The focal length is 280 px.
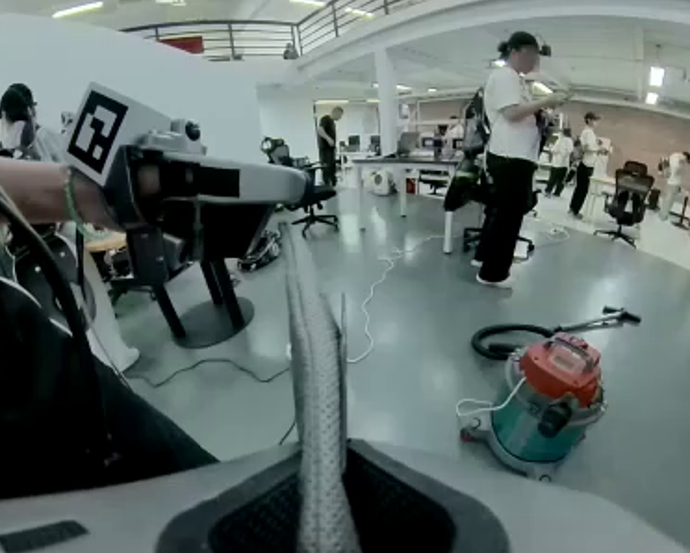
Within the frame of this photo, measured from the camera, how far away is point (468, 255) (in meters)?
2.342

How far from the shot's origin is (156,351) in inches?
58.75

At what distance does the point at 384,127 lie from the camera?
4.253 meters

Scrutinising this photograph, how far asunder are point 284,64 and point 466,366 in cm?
671.0

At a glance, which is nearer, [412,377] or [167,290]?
[412,377]

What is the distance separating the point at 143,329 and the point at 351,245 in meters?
1.920

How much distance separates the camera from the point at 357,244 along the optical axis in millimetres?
2736

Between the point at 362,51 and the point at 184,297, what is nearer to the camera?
the point at 184,297

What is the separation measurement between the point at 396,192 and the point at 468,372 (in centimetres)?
397.3

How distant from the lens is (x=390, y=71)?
395.6cm

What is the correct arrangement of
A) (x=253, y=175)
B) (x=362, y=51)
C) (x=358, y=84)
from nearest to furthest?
(x=253, y=175) < (x=362, y=51) < (x=358, y=84)

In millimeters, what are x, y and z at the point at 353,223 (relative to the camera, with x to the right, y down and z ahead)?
(100, -636, 3354)

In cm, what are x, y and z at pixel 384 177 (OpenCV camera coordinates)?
(65.6, -164.0, 452.7)

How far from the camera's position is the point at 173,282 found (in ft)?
7.718

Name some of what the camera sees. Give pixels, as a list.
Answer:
- dust bag (310, 373)

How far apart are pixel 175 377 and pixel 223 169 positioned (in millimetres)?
1511

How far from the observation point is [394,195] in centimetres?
456.3

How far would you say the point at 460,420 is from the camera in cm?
97.5
